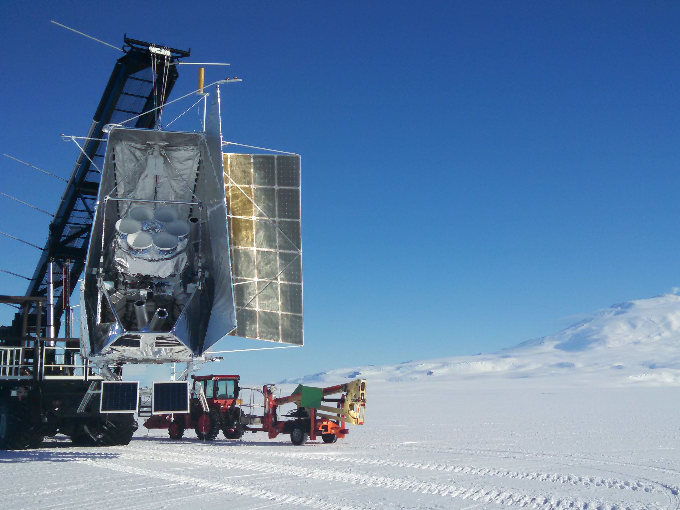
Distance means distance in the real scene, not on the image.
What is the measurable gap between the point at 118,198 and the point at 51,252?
7423 mm

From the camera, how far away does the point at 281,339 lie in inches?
551

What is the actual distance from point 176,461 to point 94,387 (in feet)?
7.72

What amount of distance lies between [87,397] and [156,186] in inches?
192

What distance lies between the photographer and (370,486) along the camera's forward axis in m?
12.0

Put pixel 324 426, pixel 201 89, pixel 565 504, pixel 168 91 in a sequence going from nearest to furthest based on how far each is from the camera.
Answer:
pixel 565 504, pixel 201 89, pixel 168 91, pixel 324 426

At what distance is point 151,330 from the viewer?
13.3 metres

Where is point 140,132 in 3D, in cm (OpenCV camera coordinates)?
(-352, -216, 1285)

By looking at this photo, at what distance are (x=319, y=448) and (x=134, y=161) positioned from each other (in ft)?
31.0

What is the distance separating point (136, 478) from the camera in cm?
1285

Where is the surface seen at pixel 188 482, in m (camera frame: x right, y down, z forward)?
(-2.58, 3.90, 12.37)

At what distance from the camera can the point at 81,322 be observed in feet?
42.1

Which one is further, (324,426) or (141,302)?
(324,426)

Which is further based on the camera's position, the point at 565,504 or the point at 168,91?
the point at 168,91

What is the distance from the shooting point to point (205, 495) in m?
11.0

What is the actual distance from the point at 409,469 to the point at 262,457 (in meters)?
3.93

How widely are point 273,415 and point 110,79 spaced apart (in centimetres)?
1047

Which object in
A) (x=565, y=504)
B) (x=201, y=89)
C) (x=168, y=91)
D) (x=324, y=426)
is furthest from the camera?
(x=324, y=426)

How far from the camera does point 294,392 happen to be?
2164 centimetres

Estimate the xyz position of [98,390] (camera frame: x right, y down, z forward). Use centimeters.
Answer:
(-506, 284, 1527)

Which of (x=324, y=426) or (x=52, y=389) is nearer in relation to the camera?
(x=52, y=389)

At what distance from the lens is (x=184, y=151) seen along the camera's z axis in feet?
43.7

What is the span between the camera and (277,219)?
13877 mm
